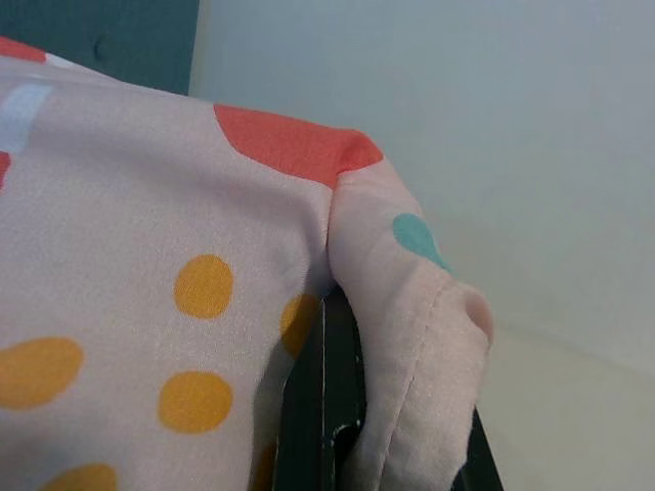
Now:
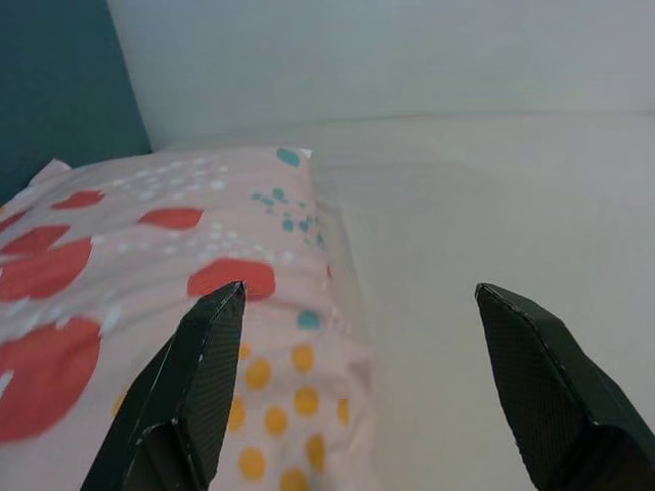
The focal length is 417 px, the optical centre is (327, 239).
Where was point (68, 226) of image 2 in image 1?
out of view
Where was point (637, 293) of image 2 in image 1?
out of view
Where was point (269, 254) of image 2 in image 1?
out of view
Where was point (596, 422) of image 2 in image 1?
on the gripper
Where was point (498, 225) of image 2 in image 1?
out of view
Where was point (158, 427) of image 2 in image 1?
on the gripper
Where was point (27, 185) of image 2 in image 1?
out of view
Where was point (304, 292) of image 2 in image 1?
out of view
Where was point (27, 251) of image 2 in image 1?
out of view
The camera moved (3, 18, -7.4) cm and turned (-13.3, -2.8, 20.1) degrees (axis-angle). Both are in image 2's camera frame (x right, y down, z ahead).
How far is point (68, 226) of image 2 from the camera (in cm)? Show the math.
Same point in image 1: out of view, so can't triangulate
Depth ≈ 33.2 cm
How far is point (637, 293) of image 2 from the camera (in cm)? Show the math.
Same point in image 1: out of view, so can't triangulate
Depth ≈ 40.6 cm
